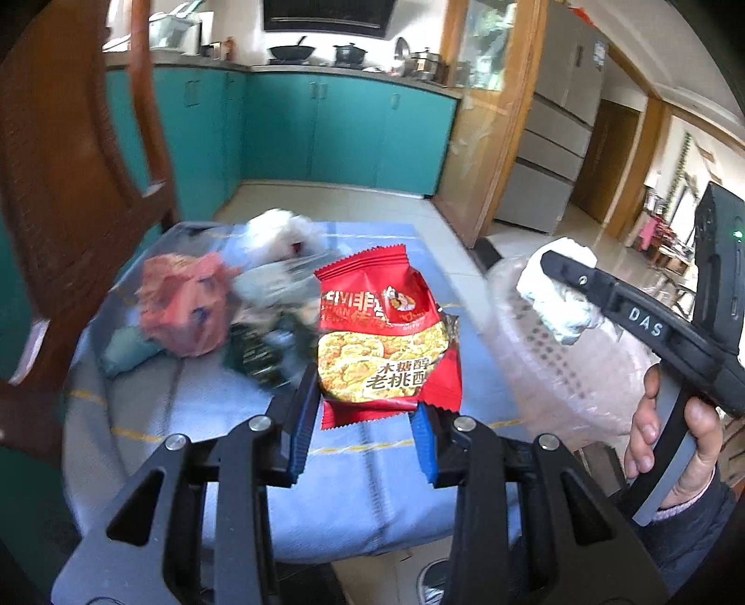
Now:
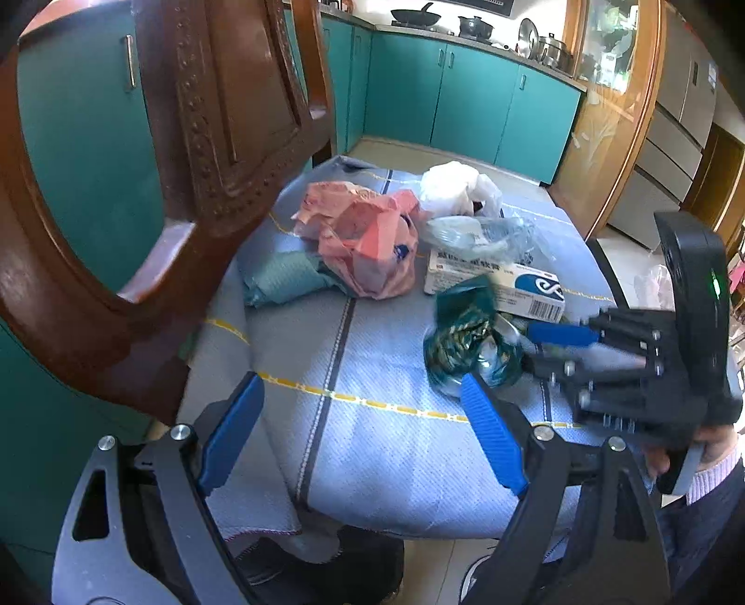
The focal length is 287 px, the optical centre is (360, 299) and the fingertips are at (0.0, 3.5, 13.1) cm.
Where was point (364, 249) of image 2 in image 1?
[169, 318]
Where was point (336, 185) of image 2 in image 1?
[162, 259]
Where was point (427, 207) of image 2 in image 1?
[240, 262]
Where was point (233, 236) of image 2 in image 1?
[78, 322]
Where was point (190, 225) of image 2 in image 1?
[46, 321]
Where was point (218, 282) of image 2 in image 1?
[69, 361]
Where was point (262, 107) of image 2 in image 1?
[92, 205]
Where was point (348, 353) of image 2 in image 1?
[179, 405]
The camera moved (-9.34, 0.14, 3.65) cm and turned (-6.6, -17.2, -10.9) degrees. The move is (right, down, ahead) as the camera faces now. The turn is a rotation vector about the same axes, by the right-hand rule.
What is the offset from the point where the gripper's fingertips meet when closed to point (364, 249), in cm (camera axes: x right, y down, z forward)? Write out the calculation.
Match in image 1: (169, 318)
Lens distortion: too large to triangulate
Depth by eye ≈ 19.6 cm
Right of the camera = (x − centre x) × depth / focal length = (364 − 360) × 19.6 / 287 = 0.3 cm
Down from the camera = (y − centre y) × depth / focal length = (249 − 299) × 19.6 / 287 = -3.4 cm
Offset = (right, down, depth) − fingertips = (0.3, -3.4, 19.6) − (0.0, 3.5, 13.1) = (0.3, -6.9, 6.5) cm
Would the fingertips close on that exact spot? no
